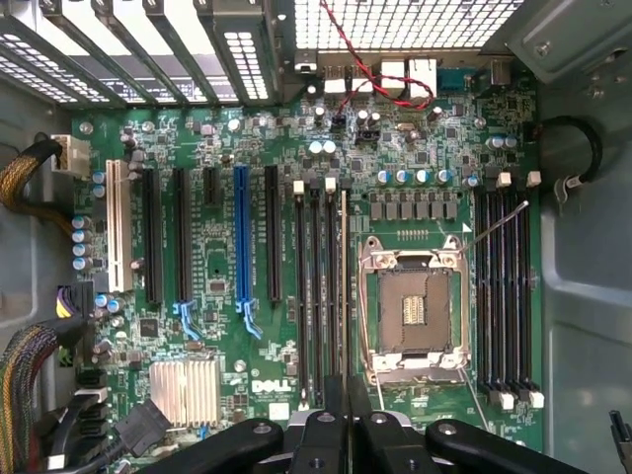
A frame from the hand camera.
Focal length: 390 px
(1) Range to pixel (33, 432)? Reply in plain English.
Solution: The distance from the camera to pixel (33, 432) is 19.4 centimeters.
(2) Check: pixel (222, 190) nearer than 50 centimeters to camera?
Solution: yes
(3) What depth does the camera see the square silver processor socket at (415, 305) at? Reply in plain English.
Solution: Relative to the camera, the square silver processor socket at (415, 305) sits at a depth of 27.0 centimeters.
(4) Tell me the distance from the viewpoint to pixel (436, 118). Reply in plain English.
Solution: Measured from the camera, pixel (436, 118) is 27.1 centimeters away.
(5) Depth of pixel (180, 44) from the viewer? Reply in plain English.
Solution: The camera sees pixel (180, 44) at a depth of 18.4 centimeters.
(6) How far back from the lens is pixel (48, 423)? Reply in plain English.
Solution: In camera coordinates, pixel (48, 423) has a depth of 25.3 centimeters.
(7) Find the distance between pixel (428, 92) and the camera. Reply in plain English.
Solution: The distance between the lens and pixel (428, 92) is 23.7 centimeters.
